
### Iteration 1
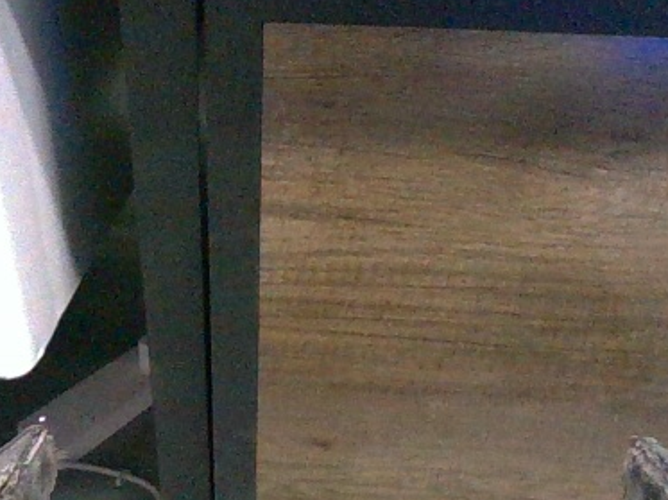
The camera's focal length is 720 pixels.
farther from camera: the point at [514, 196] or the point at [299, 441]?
the point at [299, 441]
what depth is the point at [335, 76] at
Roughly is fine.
roughly 34 centimetres

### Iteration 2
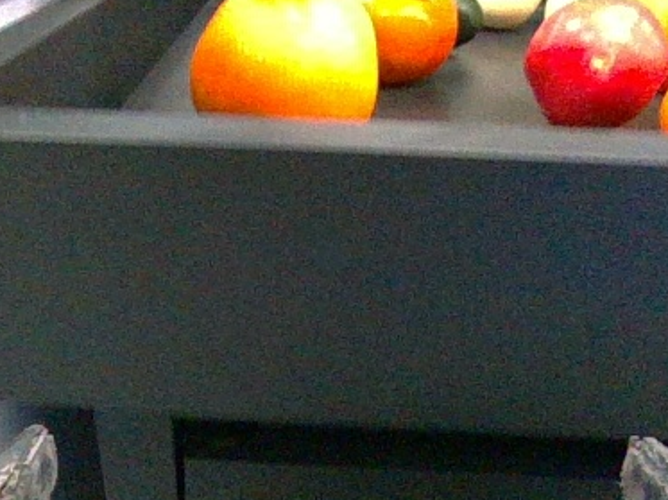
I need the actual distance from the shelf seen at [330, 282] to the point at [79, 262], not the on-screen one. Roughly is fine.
roughly 7 centimetres
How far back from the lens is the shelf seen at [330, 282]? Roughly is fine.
roughly 19 centimetres
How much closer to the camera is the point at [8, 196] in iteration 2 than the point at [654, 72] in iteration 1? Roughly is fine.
16 centimetres
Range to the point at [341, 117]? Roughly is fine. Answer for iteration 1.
roughly 35 centimetres
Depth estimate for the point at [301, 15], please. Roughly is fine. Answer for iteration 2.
roughly 32 centimetres
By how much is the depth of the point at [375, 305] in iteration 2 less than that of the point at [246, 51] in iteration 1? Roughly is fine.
14 centimetres
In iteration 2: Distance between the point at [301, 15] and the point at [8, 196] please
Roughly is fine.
roughly 18 centimetres
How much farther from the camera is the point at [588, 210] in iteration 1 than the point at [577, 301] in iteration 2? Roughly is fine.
18 centimetres
